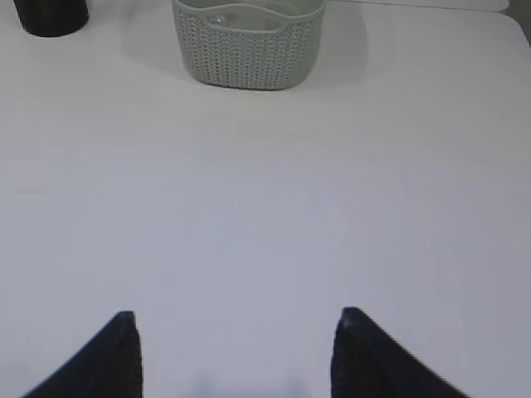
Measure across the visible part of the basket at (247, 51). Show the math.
Real size: about 14.0 cm
Opposite edges: (180, 45), (318, 45)
Size in pixels = 318 - 180 = 138 px
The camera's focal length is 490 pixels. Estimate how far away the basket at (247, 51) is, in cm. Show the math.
Distance = focal length * real size / size in pixels = 490 * 14.0 / 138 = 49.7 cm
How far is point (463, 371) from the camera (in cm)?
34.3
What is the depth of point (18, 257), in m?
0.39
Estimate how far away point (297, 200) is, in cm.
43.3
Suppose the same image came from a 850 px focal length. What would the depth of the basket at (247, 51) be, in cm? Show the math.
Distance = focal length * real size / size in pixels = 850 * 14.0 / 138 = 86.2 cm
